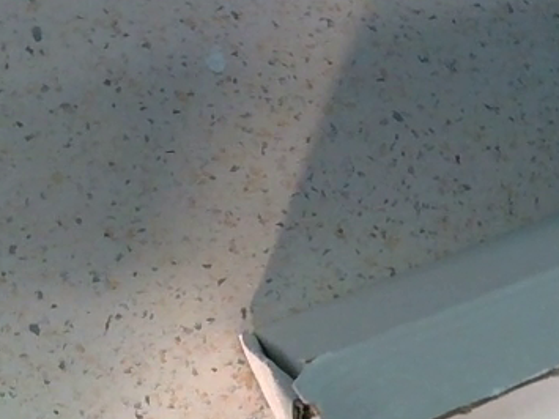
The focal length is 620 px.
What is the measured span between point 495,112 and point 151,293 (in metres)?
0.153

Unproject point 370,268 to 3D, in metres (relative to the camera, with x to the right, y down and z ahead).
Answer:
(0.035, 0.023, 0.234)

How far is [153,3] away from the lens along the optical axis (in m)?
0.238

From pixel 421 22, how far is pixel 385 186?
69 millimetres

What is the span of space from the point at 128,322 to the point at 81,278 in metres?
0.023

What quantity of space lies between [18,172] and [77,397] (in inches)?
3.23

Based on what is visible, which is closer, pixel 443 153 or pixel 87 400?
pixel 87 400

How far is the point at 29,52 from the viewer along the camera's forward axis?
23.1 centimetres

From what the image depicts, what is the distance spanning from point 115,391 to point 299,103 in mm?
126

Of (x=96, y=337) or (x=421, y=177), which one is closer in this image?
(x=96, y=337)

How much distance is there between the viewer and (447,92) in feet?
0.810

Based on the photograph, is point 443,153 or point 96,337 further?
point 443,153

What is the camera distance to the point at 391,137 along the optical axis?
24.2 cm

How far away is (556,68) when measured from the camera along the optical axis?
0.254 metres

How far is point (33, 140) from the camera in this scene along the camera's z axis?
8.92 inches

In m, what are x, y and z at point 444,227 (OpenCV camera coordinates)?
(0.066, 0.007, 0.239)

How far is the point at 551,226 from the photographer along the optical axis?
22.6cm

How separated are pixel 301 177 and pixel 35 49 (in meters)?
0.106

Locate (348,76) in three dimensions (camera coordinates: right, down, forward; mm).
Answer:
(27, -51, 243)

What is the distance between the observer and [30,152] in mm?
226

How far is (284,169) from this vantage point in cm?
23.5
